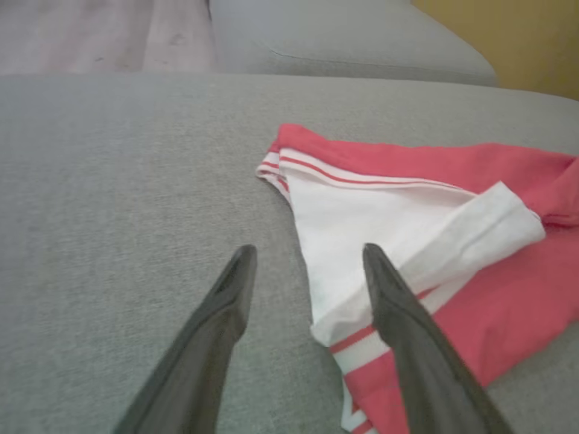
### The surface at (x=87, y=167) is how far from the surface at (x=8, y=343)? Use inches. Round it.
4

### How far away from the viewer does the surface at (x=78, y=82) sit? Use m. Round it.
0.27

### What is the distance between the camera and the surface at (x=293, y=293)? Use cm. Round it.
15

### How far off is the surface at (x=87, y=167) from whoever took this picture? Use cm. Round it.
19

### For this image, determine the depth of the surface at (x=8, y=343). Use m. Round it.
0.12

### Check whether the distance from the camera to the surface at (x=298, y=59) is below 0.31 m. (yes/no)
no

